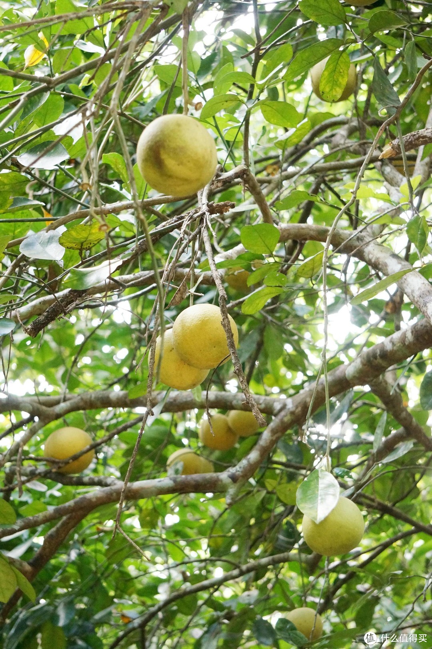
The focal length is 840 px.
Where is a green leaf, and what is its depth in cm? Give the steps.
Position in the image: (379, 287)
Opposite edges: (350, 304), (411, 268)
Apparent span = sqrt((411 - 350)^2 + (304 - 268)^2) = 71 px
Physical span: about 11.8 cm
Depth = focal length * physical span / apparent span = 840 * 11.8 / 71 = 139.6 cm
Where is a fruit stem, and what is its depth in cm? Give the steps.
Position in the image: (185, 60)
Opposite edges: (185, 114), (186, 6)
Apparent span = sqrt((186 - 185)^2 + (114 - 6)^2) = 108 px
Physical span: about 14.1 cm
Depth = focal length * physical span / apparent span = 840 * 14.1 / 108 = 109.7 cm
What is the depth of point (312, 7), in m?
1.501
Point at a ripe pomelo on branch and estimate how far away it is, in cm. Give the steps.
Position in the image: (177, 155)
Opposite edges: (153, 121), (200, 189)
Apparent span = sqrt((200 - 153)^2 + (189 - 121)^2) = 83 px
Physical span: about 11.1 cm
Depth = focal length * physical span / apparent span = 840 * 11.1 / 83 = 112.3 cm
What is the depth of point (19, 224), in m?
1.917
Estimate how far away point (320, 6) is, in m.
1.507
